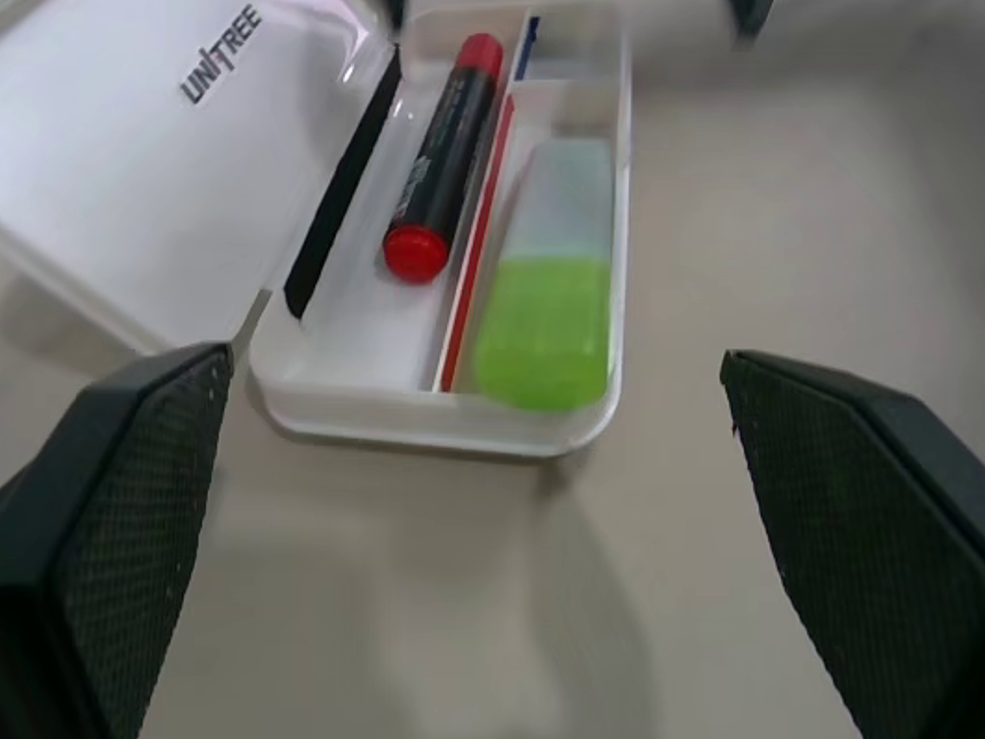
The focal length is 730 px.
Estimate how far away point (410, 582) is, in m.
0.143
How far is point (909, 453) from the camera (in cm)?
6.7
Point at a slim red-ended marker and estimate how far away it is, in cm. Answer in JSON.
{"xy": [422, 227], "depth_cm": 18.4}
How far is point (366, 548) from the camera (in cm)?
14.9
